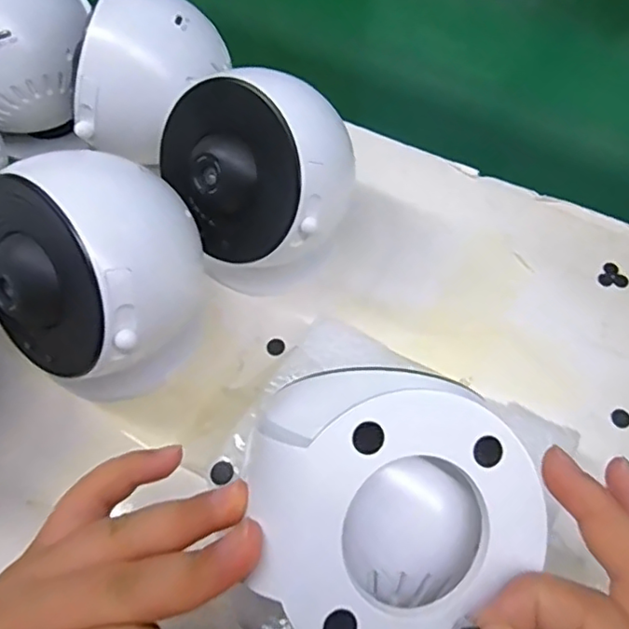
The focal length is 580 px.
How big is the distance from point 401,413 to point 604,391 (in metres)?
0.194

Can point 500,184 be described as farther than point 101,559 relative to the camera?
Yes

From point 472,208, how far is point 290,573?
27.7cm

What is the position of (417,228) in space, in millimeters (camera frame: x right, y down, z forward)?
(69, -58, 378)

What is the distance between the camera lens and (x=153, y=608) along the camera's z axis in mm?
187

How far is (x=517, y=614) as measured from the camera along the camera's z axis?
17.7cm

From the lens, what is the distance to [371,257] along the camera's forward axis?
368mm

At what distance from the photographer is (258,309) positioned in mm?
364

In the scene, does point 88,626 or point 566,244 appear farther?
point 566,244

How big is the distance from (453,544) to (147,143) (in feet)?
0.899

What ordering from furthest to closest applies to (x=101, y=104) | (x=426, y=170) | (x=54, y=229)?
(x=426, y=170)
(x=101, y=104)
(x=54, y=229)

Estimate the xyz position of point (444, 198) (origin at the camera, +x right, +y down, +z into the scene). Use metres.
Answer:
(0.093, -0.083, 0.396)

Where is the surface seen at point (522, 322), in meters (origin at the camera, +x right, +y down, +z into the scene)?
(0.129, 0.005, 0.350)

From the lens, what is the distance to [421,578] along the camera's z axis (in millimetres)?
206

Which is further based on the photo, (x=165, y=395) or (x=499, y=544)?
(x=165, y=395)

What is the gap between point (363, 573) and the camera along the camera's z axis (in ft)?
0.668

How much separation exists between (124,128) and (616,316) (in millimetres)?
320

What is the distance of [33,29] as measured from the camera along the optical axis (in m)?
0.356

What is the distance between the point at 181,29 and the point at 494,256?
0.238 m

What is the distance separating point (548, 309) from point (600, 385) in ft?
0.179

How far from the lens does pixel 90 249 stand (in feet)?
0.848

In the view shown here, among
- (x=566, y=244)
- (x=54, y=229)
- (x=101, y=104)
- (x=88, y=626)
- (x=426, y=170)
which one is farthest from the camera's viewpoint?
(x=426, y=170)

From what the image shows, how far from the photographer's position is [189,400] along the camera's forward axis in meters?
0.342
